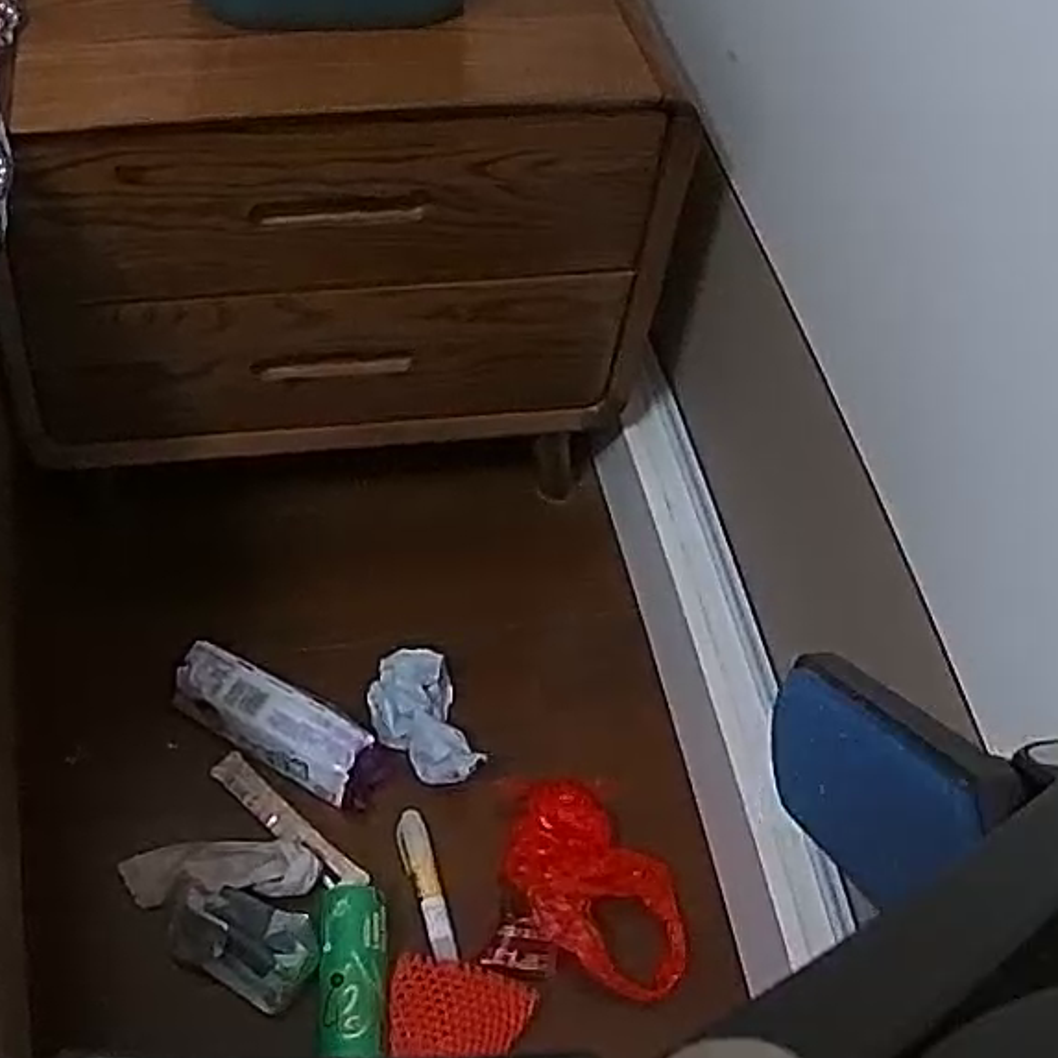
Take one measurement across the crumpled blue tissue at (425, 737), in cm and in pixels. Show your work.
True span ≈ 11.2 cm
Edge pixels: (391, 654), (446, 787)
Span in the image = √((446 - 391)² + (787 - 654)²) = 144 px
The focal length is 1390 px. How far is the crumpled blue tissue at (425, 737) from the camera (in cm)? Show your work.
Depth = focal length · true span / span in the image = 1390 · 11.2 / 144 = 108.1 cm
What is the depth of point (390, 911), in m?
0.951
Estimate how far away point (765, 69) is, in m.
0.903
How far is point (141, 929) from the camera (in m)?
0.931
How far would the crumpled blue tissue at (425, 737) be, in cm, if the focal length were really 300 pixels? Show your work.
Depth = focal length · true span / span in the image = 300 · 11.2 / 144 = 23.3 cm
